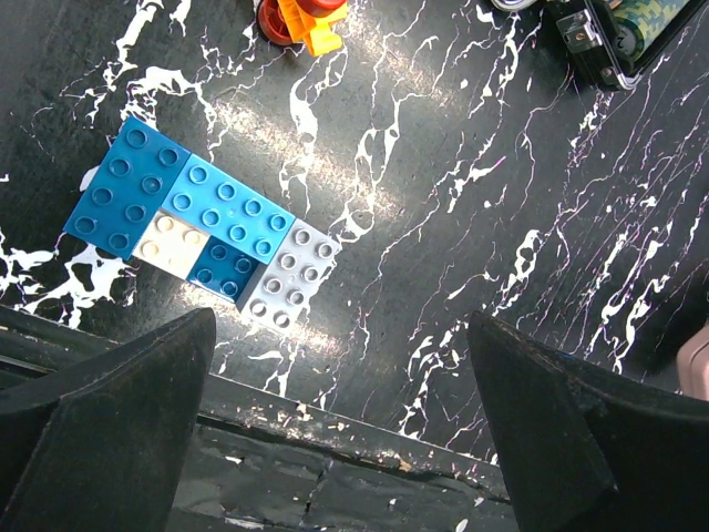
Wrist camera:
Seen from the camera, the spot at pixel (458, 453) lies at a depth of 38.7 cm.
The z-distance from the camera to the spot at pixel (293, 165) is 27.6 cm.
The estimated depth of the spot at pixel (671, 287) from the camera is 44.6 cm.
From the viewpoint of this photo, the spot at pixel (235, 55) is 25.0 cm away.
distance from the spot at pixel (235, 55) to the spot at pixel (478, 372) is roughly 21.9 cm
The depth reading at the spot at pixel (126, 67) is 23.1 cm.
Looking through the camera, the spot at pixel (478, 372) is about 14.1 cm away.
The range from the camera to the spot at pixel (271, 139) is 26.8 cm.
